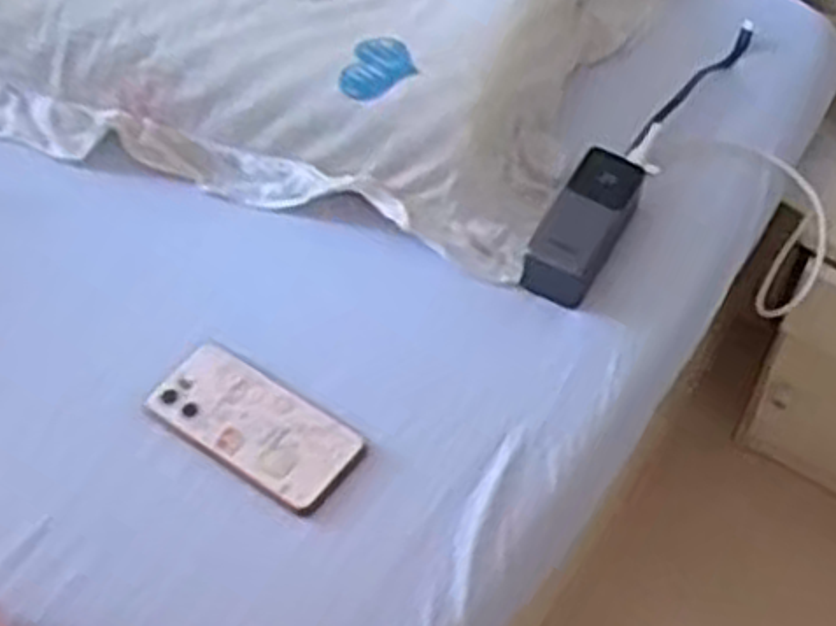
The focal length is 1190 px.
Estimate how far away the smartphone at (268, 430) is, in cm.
90.5
